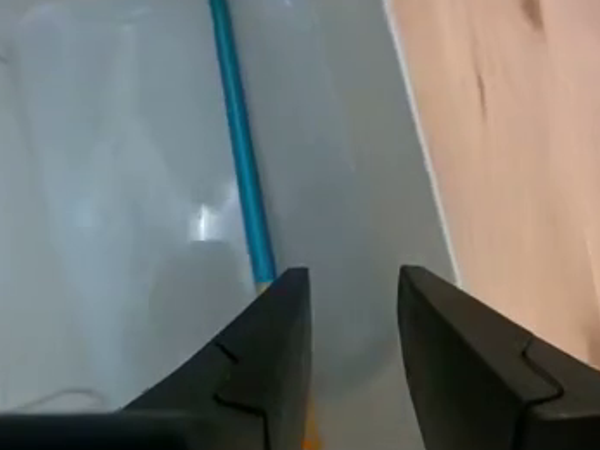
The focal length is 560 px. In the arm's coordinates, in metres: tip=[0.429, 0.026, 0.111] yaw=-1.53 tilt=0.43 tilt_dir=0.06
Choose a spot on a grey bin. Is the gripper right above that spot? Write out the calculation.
Grey bin: at (47, 276)
Going straight down, the gripper lands at: (343, 275)
Gap right in the image ≈ -0.111 m
Gap up in the image ≈ 0.000 m
Image right, in the arm's axes = (cos(yaw), sin(yaw)) = (cos(-1.53), sin(-1.53)) = (0.041, -0.999)
Image up, in the arm's axes = (-sin(yaw), cos(yaw)) = (0.999, 0.041)
Move = gap right × image right + gap up × image up = -0.111 × (0.041, -0.999) + 0.000 × (0.999, 0.041) = (-0.005, 0.111) m
Goal = tip + move = (0.429, 0.026) + (-0.005, 0.111) = (0.424, 0.137) m
Length of the move = √((-0.005)² + 0.111²) = 0.111 m
Lined up (within 0.02 m)? 0.111 ≥ 0.02, so no
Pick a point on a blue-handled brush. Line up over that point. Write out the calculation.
Blue-handled brush: at (241, 137)
Going straight down, the gripper lands at: (343, 275)
Gap right in the image ≈ -0.041 m
Gap up in the image ≈ 0.054 m
Image right, in the arm's axes = (cos(yaw), sin(yaw)) = (cos(-1.53), sin(-1.53)) = (0.041, -0.999)
Image up, in the arm's axes = (-sin(yaw), cos(yaw)) = (0.999, 0.041)
Move = gap right × image right + gap up × image up = -0.041 × (0.041, -0.999) + 0.054 × (0.999, 0.041) = (0.052, 0.043) m
Goal = tip + move = (0.429, 0.026) + (0.052, 0.043) = (0.481, 0.069) m
Length of the move = √(0.052² + 0.043²) = 0.067 m
Lined up already (within 0.02 m)? 0.067 ≥ 0.02, so no
